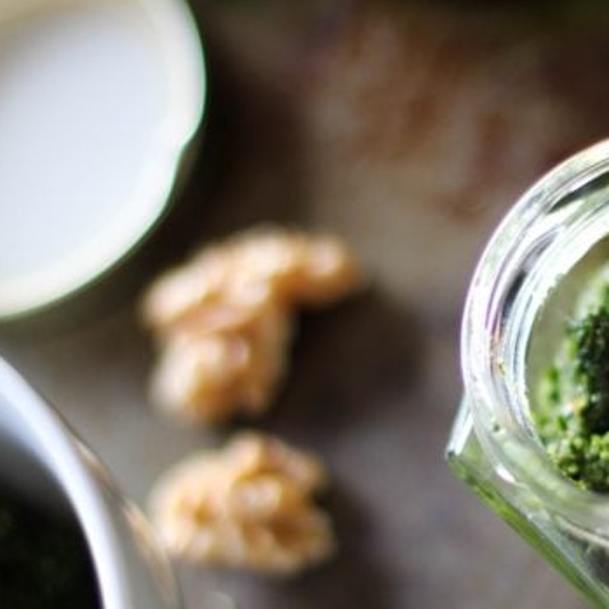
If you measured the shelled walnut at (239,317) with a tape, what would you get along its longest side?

1.3 inches

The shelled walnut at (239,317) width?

0.8 inches

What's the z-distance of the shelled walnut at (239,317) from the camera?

17.4 inches

